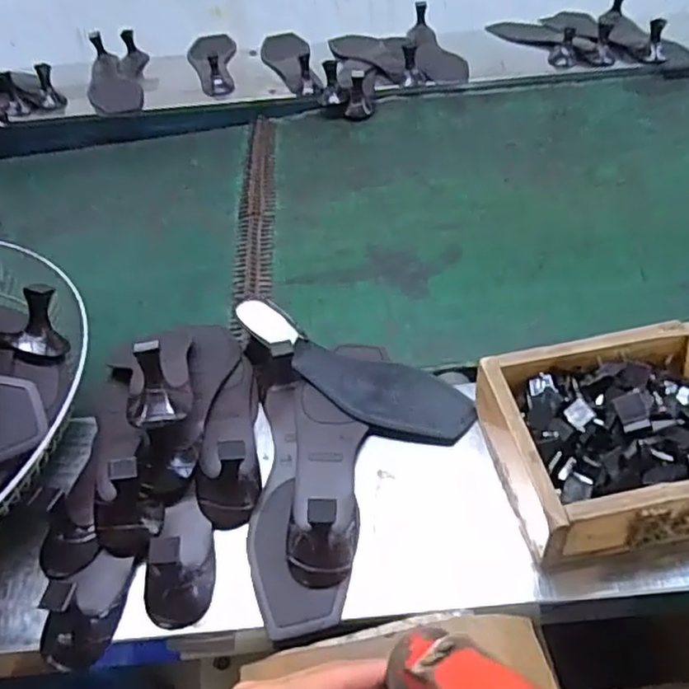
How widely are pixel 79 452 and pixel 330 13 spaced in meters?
1.558

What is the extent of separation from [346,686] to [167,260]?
0.563m

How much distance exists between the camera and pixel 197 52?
111.9 centimetres

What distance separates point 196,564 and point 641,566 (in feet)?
1.059

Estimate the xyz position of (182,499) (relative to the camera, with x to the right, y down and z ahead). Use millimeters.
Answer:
(-125, 119, 497)

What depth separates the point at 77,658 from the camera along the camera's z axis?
17.09 inches

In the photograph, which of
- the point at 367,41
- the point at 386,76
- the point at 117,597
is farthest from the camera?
the point at 367,41

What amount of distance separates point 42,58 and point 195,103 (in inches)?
42.50

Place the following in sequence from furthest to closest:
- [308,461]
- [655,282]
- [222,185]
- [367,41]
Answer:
[367,41] → [222,185] → [655,282] → [308,461]

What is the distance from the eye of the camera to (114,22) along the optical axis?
1.764 metres

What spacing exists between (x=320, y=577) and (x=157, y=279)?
419 mm

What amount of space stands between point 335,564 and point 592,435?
205mm

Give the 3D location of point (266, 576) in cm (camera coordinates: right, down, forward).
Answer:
(-5.5, 16.4, 45.5)

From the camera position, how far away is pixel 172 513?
0.489 m

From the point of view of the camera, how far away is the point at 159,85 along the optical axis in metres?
1.024

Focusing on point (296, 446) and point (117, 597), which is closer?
point (117, 597)

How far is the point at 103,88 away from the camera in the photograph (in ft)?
3.273

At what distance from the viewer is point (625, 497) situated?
417 millimetres

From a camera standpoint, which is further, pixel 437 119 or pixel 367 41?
pixel 367 41

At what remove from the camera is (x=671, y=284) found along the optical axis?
2.204 ft

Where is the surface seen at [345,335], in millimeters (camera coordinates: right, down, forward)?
(1, -9, 637)

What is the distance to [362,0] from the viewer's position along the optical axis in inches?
68.92
